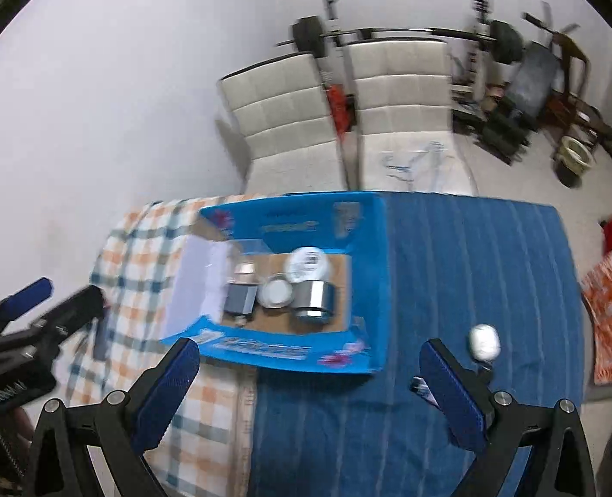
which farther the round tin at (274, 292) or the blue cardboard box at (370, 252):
The round tin
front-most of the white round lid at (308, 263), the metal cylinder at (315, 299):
The metal cylinder
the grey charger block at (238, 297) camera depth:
44 centimeters
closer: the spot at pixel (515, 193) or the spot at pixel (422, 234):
The spot at pixel (422, 234)
